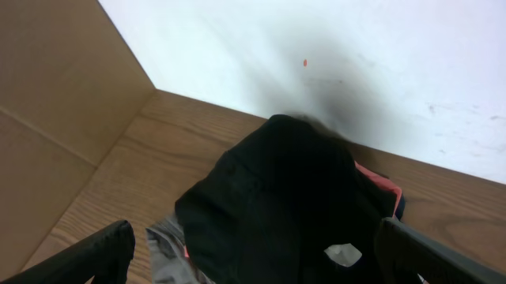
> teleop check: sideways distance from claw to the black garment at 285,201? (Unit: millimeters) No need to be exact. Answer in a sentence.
The horizontal offset in the image from the tool tip to the black garment at 285,201 is 34 mm right.
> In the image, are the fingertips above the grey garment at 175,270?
Yes.
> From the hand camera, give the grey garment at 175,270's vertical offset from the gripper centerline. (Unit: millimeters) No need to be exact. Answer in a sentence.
Aligning the fingers with the grey garment at 175,270, as seen in the wrist camera, takes a vertical move of 201 mm down.
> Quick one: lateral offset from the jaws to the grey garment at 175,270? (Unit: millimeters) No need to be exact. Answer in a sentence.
Seen from the wrist camera, the grey garment at 175,270 is offset from the fingertips by 95 mm left.
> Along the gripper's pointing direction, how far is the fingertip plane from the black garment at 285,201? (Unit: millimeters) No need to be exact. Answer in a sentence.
Measured along the approach axis, the fingertips are short of the black garment at 285,201 by 157 mm.
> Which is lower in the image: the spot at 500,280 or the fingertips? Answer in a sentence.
The spot at 500,280 is lower in the image.
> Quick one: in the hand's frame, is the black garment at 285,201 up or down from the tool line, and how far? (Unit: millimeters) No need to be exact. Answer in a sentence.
In the gripper's frame, the vertical correction needed to align with the black garment at 285,201 is 113 mm down.
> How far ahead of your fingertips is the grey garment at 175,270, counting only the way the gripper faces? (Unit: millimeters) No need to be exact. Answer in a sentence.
To be level with the grey garment at 175,270, the gripper must still advance 135 mm.
